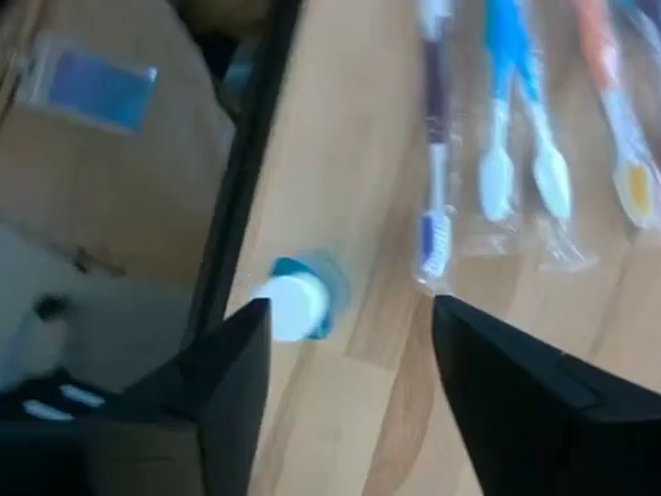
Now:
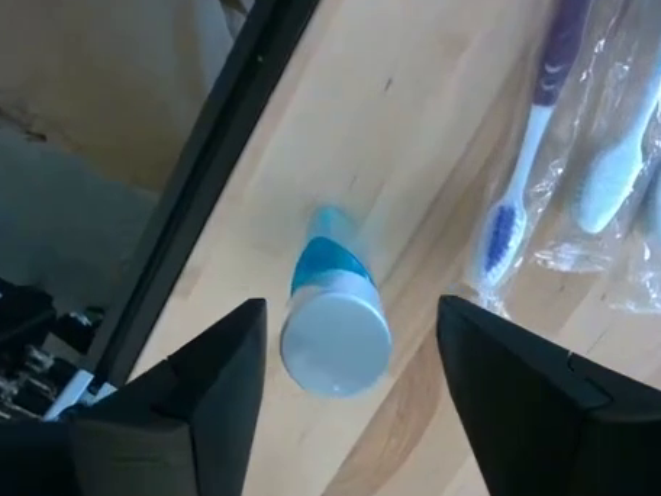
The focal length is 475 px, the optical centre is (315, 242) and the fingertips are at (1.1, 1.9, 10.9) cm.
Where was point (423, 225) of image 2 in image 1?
[381, 247]
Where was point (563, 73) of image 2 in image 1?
[441, 120]
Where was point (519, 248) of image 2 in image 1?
[449, 244]
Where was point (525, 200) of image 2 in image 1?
[440, 209]
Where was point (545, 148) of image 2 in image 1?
[447, 171]
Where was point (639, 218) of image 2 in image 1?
[531, 201]
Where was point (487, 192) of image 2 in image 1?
[415, 210]
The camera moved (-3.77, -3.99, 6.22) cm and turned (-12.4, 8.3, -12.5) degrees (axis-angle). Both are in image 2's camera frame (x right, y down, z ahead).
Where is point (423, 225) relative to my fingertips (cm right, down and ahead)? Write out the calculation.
In image 1: (381, 247)
Lens distortion: small
Without the rotation = (381, 247) rotated by (12.4, -8.3, 12.5) degrees = (321, 151)
Parallax in x = 321 - 423 = -102 px
Pixels from centre = 321 - 315 = 6 px
Depth = (focal length * move right - pixels from centre * move ahead) / parallax = (475 * (-3.77) - 6 * 6.22) / (-102) = (-1790.75 - 37.32) / (-102) = -1828.07 / (-102) = 17.9 cm
Right of the camera = (x - centre x) * depth / focal length = (423 - 315) * 17.9 / 475 = 4.1 cm
Down from the camera = (y - centre y) * depth / focal length = (225 - 242) * 17.9 / 475 = -0.6 cm
From the fingertips = (right, down, depth) - fingertips = (4.1, -0.6, 17.9) - (1.1, 1.9, 10.9) = (3.0, -2.5, 7.0) cm
If I closed now, would that point be between the fingertips? no
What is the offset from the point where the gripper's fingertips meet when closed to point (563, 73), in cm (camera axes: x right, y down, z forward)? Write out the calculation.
In image 1: (441, 120)
Lens distortion: small
Without the rotation = (441, 120) rotated by (12.4, -8.3, 12.5) degrees = (412, 34)
Parallax in x = 412 - 563 = -151 px
Pixels from centre = 412 - 315 = 97 px
Depth = (focal length * move right - pixels from centre * move ahead) / parallax = (475 * (-3.77) - 97 * 6.22) / (-151) = (-1790.75 - 603.34) / (-151) = -2394.09 / (-151) = 15.9 cm
Right of the camera = (x - centre x) * depth / focal length = (563 - 315) * 15.9 / 475 = 8.3 cm
Down from the camera = (y - centre y) * depth / focal length = (73 - 242) * 15.9 / 475 = -5.7 cm
From the fingertips = (right, down, depth) - fingertips = (8.3, -5.7, 15.9) - (1.1, 1.9, 10.9) = (7.2, -7.6, 5.0) cm
If I closed now, would that point be between the fingertips? no
